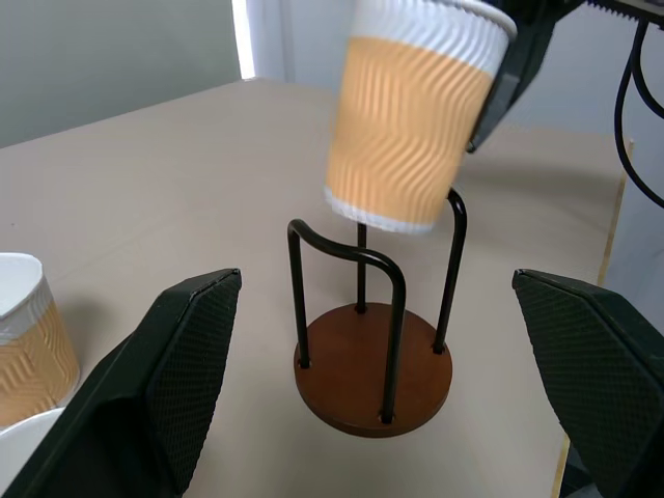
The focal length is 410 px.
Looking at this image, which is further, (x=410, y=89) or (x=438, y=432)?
(x=438, y=432)

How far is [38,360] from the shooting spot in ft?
0.75

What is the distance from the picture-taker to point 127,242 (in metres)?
0.40

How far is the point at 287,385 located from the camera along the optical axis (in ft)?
0.87

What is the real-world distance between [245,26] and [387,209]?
101.2cm

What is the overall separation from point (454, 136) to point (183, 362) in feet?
0.48

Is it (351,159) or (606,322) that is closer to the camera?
(606,322)

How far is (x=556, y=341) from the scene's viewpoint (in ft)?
0.28

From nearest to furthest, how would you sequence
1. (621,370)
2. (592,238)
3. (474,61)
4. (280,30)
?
(621,370)
(474,61)
(592,238)
(280,30)

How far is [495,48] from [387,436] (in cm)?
20.2

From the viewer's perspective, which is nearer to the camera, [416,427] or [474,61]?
[474,61]

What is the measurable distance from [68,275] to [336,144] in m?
0.30

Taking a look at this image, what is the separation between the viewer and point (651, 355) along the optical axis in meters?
0.06

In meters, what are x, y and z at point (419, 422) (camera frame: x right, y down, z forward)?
(0.049, 0.098, 0.230)

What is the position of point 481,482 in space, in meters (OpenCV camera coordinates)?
(0.077, 0.120, 0.208)

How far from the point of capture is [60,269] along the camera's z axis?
370mm

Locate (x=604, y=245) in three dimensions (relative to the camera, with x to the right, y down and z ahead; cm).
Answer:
(25.2, -0.5, 37.5)

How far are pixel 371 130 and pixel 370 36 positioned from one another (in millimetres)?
36

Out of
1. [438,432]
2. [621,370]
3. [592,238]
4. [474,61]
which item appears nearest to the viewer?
[621,370]

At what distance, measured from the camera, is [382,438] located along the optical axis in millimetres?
232

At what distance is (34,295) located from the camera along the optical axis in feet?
0.68

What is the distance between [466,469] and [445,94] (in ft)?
0.62

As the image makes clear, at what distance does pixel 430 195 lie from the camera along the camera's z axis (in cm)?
18.4
